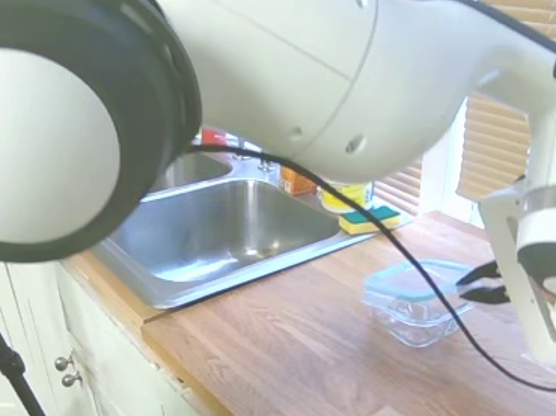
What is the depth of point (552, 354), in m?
0.623
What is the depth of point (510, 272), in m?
0.640
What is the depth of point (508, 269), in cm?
64.0
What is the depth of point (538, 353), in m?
0.642
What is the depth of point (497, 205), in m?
0.622
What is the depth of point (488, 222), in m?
0.643
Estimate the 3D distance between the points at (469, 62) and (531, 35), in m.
0.094
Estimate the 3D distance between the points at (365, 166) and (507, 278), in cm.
37.5
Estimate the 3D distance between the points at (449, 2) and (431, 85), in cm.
7.5
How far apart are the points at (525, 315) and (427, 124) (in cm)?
38.3
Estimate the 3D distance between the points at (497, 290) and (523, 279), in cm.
5.4
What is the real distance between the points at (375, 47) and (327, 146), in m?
0.052
